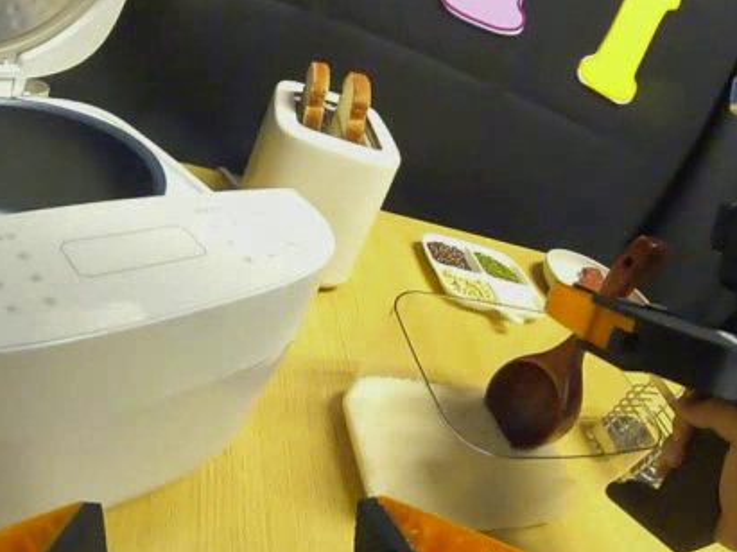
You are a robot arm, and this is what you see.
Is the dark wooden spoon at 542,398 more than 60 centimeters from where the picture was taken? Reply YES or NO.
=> NO
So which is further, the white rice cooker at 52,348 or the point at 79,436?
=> point at 79,436
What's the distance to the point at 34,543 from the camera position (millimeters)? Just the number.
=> 106
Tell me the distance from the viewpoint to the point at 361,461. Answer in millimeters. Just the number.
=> 377
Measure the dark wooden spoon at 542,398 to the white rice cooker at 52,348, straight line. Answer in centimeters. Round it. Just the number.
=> 39
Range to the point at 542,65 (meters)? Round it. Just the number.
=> 0.81
